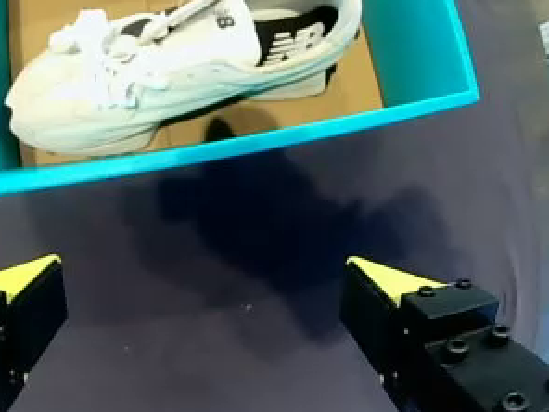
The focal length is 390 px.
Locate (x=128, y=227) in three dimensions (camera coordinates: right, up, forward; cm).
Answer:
(-13.0, -2.2, 33.7)

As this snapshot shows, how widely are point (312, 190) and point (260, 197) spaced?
0.05 meters

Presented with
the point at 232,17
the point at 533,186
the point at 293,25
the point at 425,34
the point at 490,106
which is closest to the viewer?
the point at 232,17

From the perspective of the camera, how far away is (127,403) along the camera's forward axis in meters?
0.36

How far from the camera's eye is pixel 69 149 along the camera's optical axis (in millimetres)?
273

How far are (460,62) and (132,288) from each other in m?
0.33

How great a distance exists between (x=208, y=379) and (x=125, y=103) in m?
0.28

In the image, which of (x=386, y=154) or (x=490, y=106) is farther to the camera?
(x=490, y=106)

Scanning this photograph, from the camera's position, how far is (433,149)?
1.312ft

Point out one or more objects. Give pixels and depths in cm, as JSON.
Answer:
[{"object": "dark table", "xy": [219, 223], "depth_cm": 35.6}]

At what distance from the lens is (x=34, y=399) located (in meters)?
0.34

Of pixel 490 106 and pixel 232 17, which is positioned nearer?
pixel 232 17

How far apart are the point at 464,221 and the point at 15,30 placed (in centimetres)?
52.2

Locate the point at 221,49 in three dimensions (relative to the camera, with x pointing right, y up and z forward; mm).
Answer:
(-32, 99, 231)

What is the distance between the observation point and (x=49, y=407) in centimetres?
33.9

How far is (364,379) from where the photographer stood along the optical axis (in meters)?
0.41

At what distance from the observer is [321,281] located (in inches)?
15.18

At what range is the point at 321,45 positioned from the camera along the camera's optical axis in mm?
257
